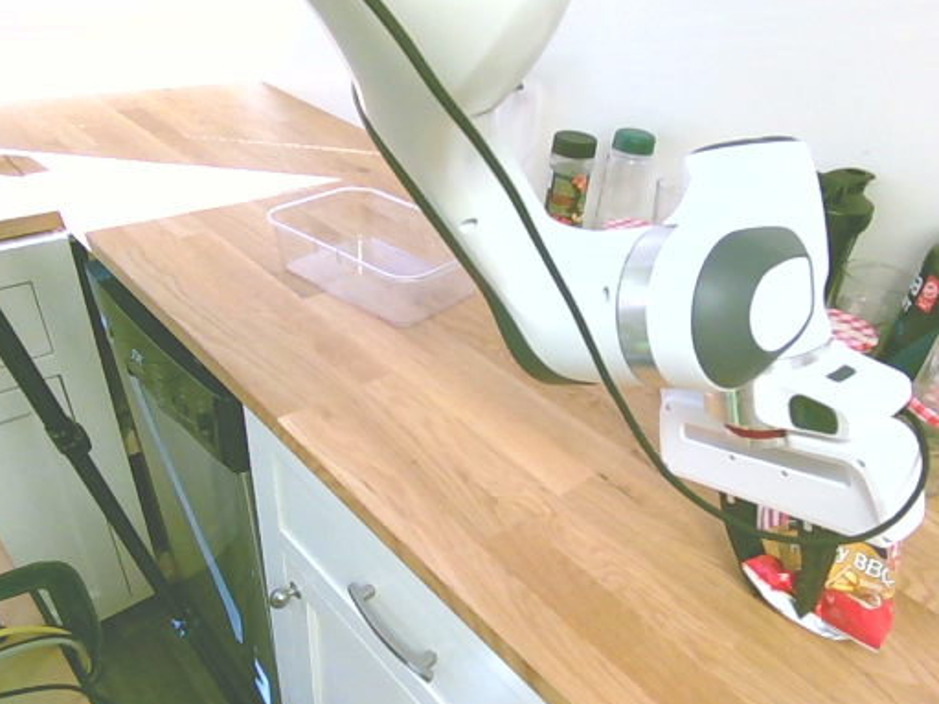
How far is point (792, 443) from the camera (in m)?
0.475
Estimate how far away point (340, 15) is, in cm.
25.8
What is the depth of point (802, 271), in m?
0.389
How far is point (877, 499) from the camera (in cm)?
43.3
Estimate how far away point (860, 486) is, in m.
0.445
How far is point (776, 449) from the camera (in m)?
0.494
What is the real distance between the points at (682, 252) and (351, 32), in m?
0.194
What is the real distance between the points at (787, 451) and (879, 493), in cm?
6.9
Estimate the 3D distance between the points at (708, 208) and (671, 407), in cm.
20.4
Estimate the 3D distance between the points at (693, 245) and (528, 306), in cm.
10.6
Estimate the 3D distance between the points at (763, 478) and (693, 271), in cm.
21.1
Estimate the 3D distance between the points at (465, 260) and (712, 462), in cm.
26.0
